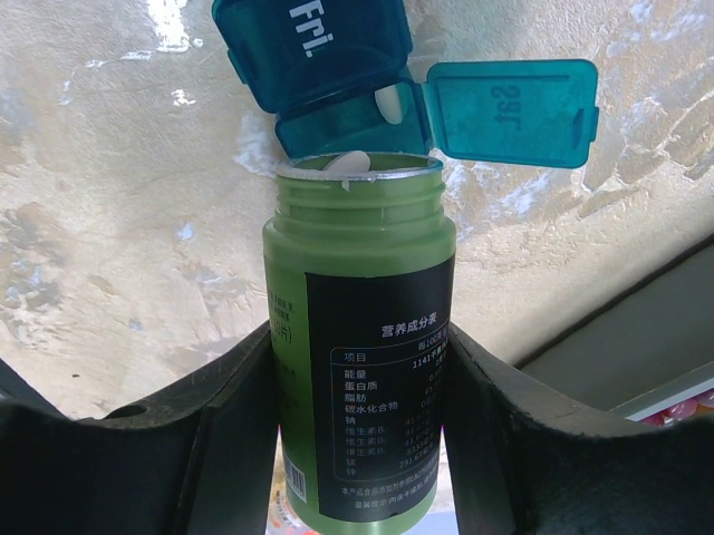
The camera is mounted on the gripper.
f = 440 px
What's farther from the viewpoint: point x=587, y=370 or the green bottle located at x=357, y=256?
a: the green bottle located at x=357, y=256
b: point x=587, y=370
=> b
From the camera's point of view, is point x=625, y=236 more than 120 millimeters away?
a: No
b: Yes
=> b
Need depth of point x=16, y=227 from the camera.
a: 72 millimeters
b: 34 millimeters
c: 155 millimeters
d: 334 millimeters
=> c
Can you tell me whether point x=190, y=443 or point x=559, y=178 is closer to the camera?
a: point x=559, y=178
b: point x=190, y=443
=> b
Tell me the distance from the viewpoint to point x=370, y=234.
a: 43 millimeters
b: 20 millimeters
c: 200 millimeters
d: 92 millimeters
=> d
